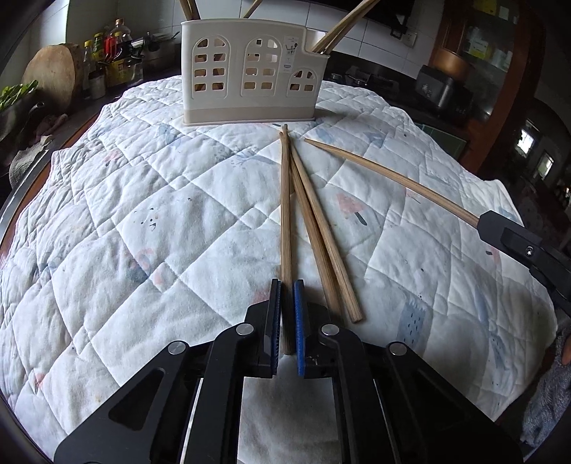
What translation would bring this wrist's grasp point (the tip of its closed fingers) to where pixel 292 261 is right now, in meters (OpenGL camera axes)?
(0.003, 0.015, -0.010)

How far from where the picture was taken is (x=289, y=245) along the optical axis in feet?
0.477

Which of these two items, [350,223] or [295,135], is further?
[295,135]

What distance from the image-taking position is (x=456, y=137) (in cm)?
79.1

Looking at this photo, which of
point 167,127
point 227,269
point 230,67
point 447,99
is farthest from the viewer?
point 447,99

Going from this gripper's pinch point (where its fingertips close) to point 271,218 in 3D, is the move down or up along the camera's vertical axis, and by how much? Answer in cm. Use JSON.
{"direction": "up", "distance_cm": 4.4}

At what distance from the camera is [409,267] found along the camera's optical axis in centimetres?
15.2

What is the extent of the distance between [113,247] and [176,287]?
0.064m

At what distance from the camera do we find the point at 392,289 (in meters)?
0.137

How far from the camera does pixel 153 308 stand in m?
0.105

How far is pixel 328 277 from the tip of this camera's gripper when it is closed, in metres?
0.026

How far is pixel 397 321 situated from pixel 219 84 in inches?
11.75

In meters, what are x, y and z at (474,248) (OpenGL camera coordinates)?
(0.212, -0.020, -0.183)

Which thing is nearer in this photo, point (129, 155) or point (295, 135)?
point (129, 155)

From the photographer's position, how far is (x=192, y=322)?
10.6 cm

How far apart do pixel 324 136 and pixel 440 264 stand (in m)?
0.210

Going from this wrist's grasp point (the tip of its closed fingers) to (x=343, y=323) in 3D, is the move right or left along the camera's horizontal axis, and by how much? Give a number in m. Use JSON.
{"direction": "right", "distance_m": 0.032}

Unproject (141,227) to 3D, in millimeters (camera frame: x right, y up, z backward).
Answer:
(-109, 3, -138)

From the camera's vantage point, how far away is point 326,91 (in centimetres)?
45.5

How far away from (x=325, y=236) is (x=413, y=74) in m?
1.535

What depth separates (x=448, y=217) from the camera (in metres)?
0.207

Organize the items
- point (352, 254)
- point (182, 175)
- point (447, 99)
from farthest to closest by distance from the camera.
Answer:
point (447, 99), point (182, 175), point (352, 254)

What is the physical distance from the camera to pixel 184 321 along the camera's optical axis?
0.345 feet

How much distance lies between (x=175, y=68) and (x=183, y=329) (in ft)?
3.317

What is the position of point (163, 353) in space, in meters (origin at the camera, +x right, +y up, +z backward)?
(-0.045, -0.044, -0.061)

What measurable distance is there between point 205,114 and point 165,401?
292 mm

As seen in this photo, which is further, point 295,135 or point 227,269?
point 295,135
